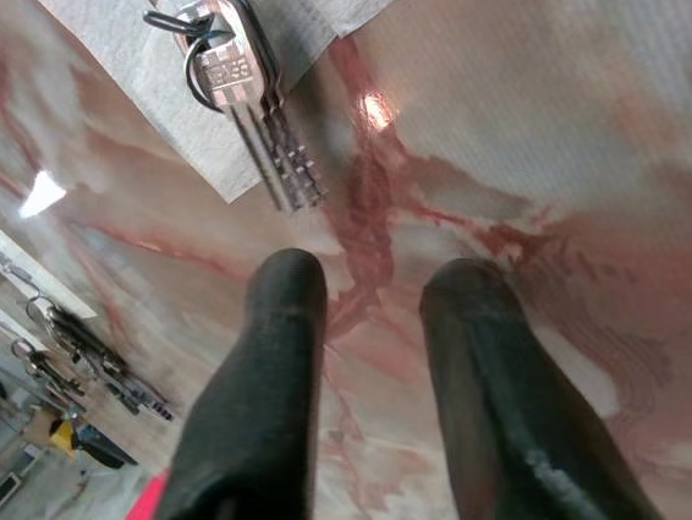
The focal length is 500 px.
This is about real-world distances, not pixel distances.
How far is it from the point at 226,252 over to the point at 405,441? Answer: My estimate is 10.1 centimeters.
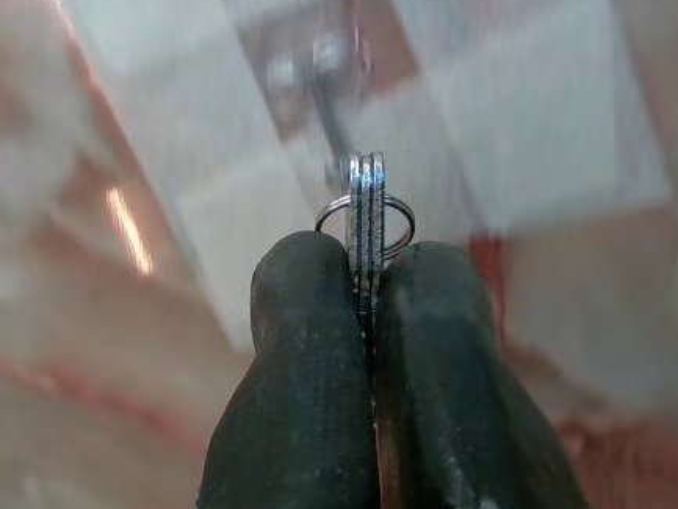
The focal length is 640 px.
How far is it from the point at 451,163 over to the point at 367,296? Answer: My estimate is 4.1 centimeters.
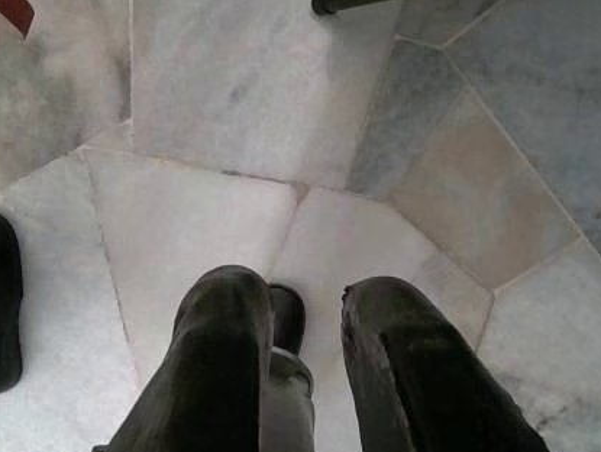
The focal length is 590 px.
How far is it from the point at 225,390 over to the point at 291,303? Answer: My estimate is 55.6 centimeters.
